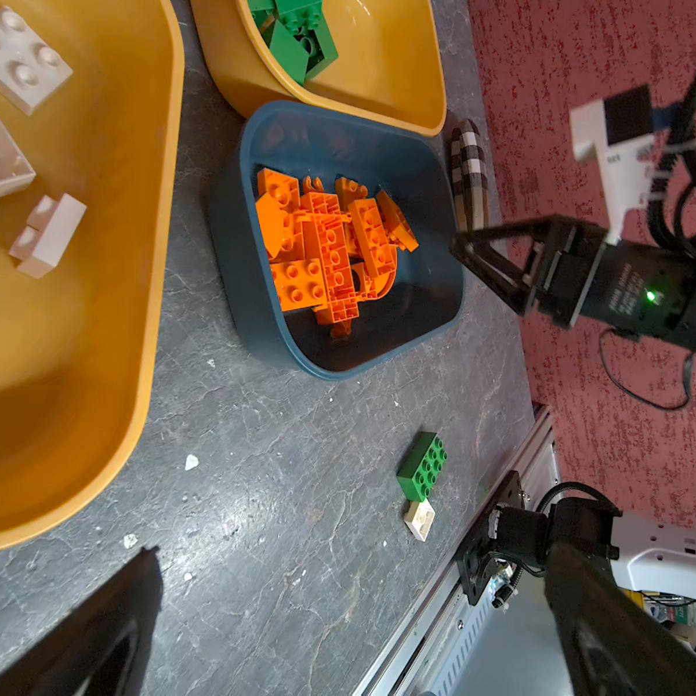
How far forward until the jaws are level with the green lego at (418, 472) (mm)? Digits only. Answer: 233
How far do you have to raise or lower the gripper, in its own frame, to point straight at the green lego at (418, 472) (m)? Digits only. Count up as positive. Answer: -0.195
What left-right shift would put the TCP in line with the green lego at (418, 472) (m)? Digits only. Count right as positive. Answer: +0.065
